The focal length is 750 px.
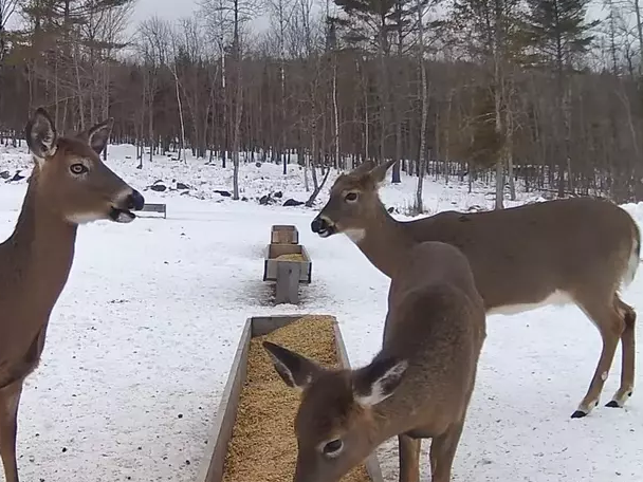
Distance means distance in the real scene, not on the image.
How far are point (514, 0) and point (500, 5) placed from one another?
678mm

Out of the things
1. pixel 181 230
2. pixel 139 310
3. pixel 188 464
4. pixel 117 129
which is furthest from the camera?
pixel 117 129

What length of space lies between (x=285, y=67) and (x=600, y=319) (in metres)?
34.9

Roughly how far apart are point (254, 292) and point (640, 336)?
5.24 metres

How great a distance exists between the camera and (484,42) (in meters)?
28.0

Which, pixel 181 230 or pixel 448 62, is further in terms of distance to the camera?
pixel 448 62

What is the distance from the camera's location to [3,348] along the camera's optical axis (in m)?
3.66

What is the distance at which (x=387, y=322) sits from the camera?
4.39 m

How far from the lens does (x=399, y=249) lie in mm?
6201

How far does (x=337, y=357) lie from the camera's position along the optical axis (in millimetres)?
6325

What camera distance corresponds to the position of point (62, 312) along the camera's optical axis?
30.9 ft

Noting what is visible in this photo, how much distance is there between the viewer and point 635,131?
119 ft

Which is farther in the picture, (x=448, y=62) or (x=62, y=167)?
(x=448, y=62)

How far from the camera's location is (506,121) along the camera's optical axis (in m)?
26.9

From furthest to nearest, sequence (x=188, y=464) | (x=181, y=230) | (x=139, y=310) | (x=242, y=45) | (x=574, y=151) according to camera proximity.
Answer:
(x=574, y=151) → (x=242, y=45) → (x=181, y=230) → (x=139, y=310) → (x=188, y=464)

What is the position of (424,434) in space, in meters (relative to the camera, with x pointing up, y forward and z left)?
(-0.94, 3.69, -0.50)

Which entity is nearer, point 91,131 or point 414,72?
point 91,131

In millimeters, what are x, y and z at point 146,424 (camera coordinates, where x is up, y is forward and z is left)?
(-1405, 5619, 1337)

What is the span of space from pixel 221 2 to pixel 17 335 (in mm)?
27761

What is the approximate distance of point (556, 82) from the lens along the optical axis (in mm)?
37416

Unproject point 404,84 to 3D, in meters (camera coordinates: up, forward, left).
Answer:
(7.34, 35.63, -3.84)

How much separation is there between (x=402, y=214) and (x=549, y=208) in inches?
660

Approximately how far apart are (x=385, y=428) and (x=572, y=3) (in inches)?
1315
